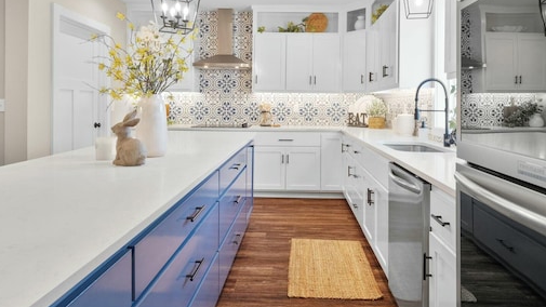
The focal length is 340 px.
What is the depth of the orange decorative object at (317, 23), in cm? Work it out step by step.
Opposite edges: (303, 22), (328, 22)
Real size ≈ 35.7 cm
Size in the image = 328 - 303 = 25 px
Depth = focal length · real size / size in the image = 340 · 35.7 / 25 = 485.5 cm
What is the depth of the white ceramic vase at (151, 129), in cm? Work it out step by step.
Opposite edges: (151, 95), (151, 157)
Real size ≈ 33.9 cm
Size in the image = 157 - 95 = 62 px
Depth = focal length · real size / size in the image = 340 · 33.9 / 62 = 185.9 cm
